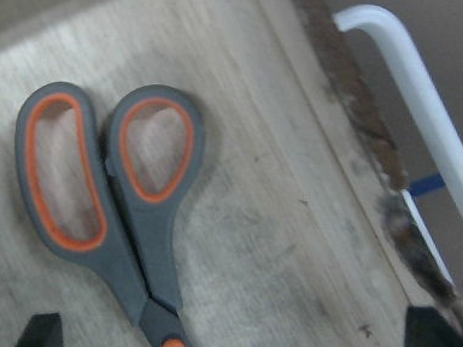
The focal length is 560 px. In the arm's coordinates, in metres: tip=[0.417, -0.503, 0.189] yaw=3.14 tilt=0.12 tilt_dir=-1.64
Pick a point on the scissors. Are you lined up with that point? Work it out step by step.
Scissors: at (115, 189)
Spot straight below the gripper: (216, 256)
Error right in the image ≈ -0.042 m
Error up in the image ≈ 0.030 m
Image right, in the arm's axes = (cos(yaw), sin(yaw)) = (cos(3.14), sin(3.14)) = (-1.000, 0.002)
Image up, in the arm's axes = (-sin(yaw), cos(yaw)) = (-0.002, -1.000)
Move = error right · image right + error up · image up = -0.042 · (-1.000, 0.002) + 0.030 · (-0.002, -1.000) = (0.042, -0.030) m
New position = tip + move = (0.417, -0.503) + (0.042, -0.030) = (0.459, -0.533) m
Length of the move = √(0.042² + (-0.030)²) = 0.052 m
Lined up (within 0.02 m)? 0.052 ≥ 0.02, so no
